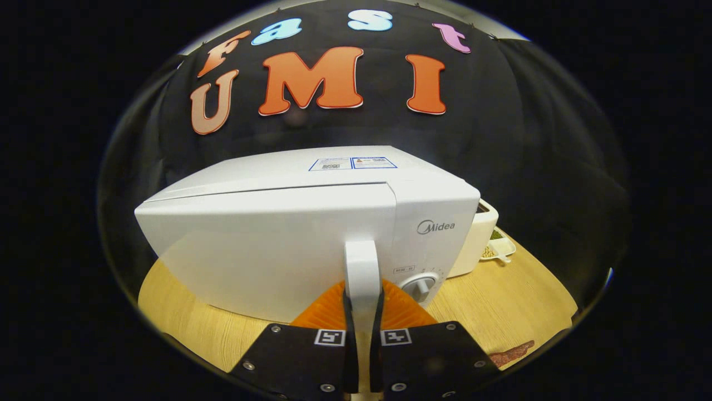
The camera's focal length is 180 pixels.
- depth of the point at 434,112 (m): 0.527
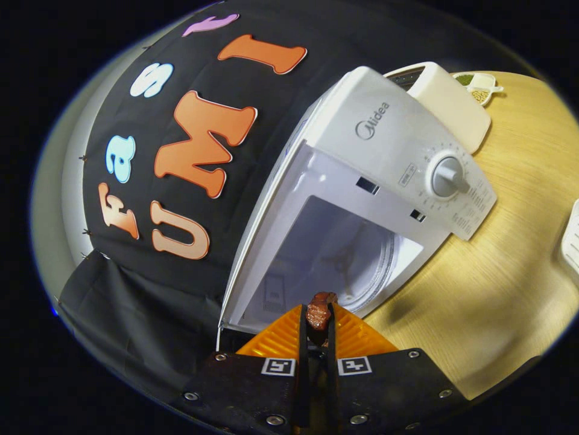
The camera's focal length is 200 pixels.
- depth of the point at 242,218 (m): 0.736
